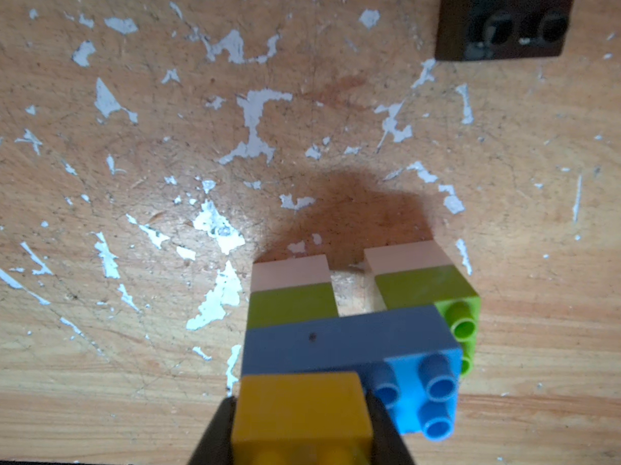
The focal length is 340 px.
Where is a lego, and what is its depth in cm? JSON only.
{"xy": [300, 430], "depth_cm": 7.3}
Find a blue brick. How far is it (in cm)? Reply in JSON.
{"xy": [399, 347], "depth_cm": 9.9}
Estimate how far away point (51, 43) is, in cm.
11.1
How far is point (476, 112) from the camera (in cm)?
12.9
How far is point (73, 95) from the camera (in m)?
0.118
